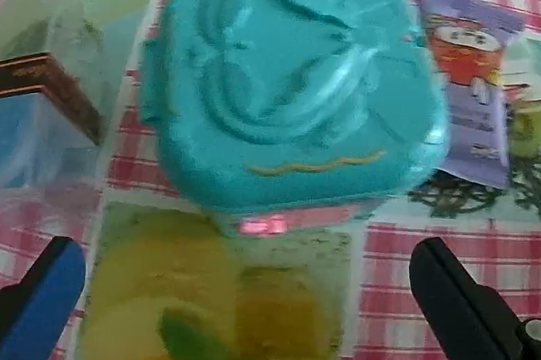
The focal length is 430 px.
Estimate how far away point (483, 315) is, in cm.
7.5
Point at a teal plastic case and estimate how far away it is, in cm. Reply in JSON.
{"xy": [288, 79], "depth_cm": 10.9}
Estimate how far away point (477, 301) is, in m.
0.079
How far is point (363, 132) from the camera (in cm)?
10.4
